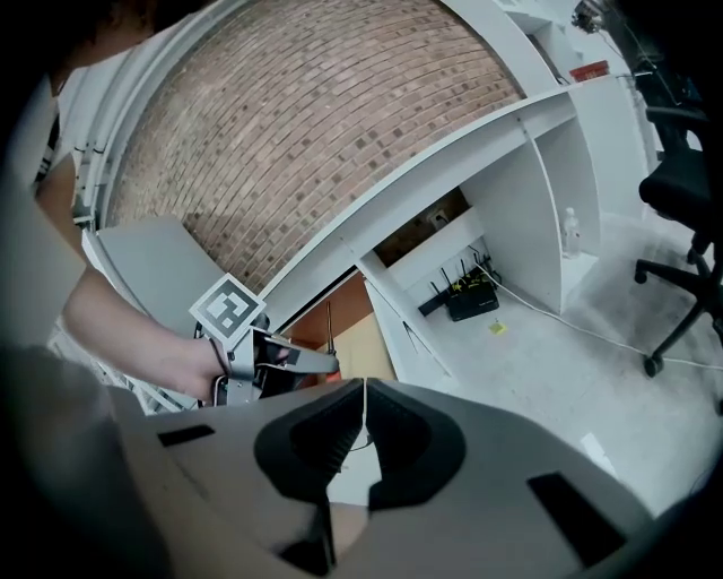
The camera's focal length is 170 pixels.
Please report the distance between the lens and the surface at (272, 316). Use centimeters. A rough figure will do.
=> 39 cm
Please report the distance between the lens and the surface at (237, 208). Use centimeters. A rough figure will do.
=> 72 cm
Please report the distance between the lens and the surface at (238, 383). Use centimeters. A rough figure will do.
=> 15 cm
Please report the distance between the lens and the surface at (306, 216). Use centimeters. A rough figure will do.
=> 78 cm
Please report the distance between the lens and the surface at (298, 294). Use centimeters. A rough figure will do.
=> 37 cm
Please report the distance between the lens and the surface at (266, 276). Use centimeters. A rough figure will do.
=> 90 cm
